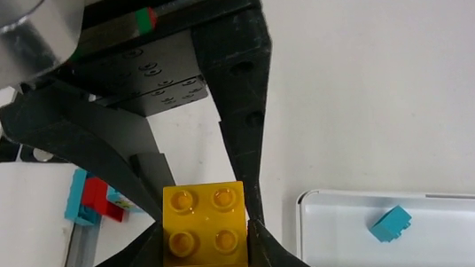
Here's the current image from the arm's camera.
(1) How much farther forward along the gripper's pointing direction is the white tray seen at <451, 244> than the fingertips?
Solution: 115 millimeters
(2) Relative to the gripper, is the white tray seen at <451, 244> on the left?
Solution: nope
